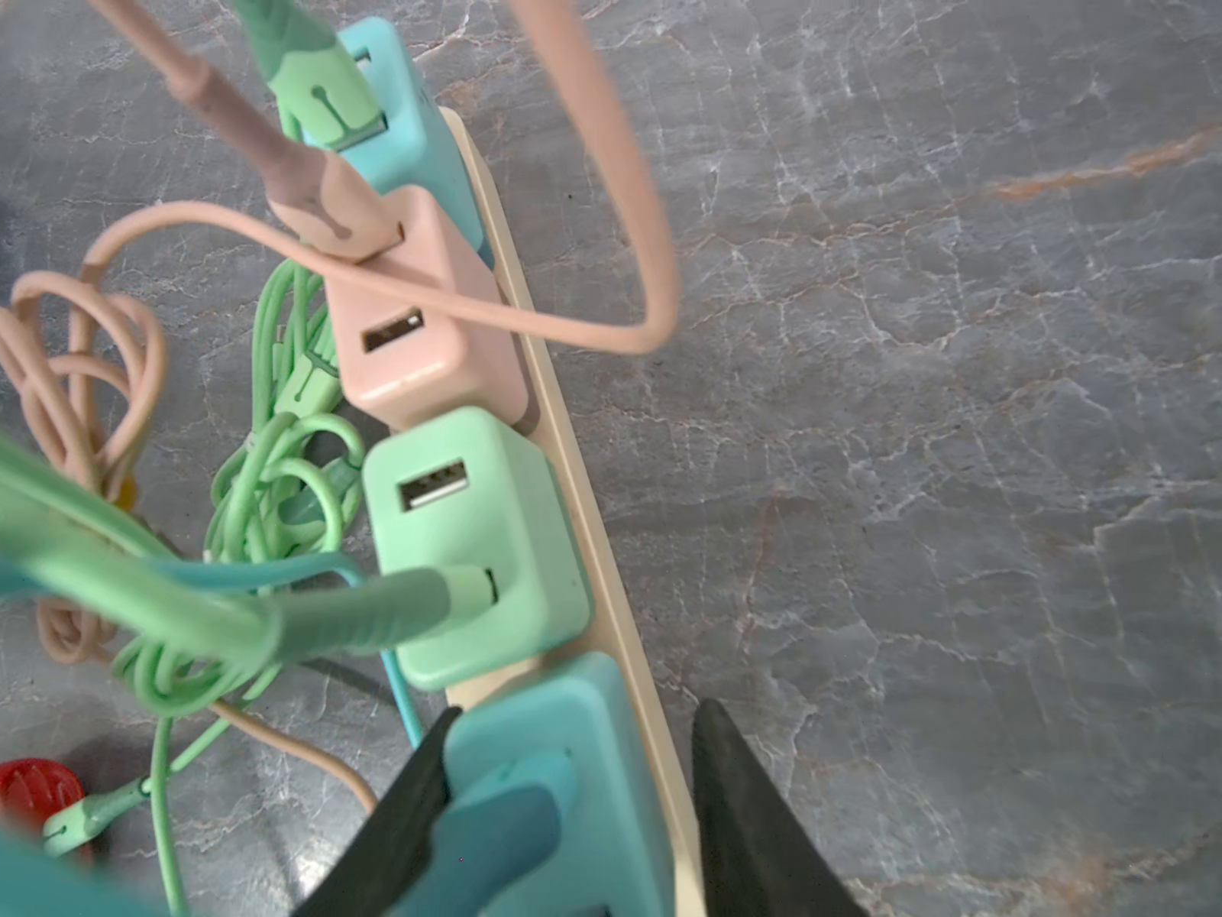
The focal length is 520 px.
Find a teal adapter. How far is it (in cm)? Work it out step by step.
Pixel: (463, 491)
Edges: (429, 420), (507, 664)
Apparent span = sqrt((507 - 429)**2 + (664 - 420)**2) = 256 px
Real span ~ 4.4 cm
Depth = focal length * real span / apparent span = 520 * 4.4 / 256 = 8.9 cm
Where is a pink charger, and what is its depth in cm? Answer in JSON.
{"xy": [421, 364], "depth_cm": 10.1}
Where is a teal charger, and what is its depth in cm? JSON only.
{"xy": [412, 154], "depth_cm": 11.7}
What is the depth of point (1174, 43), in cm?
15.1
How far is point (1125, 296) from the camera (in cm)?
13.9
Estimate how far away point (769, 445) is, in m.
0.150
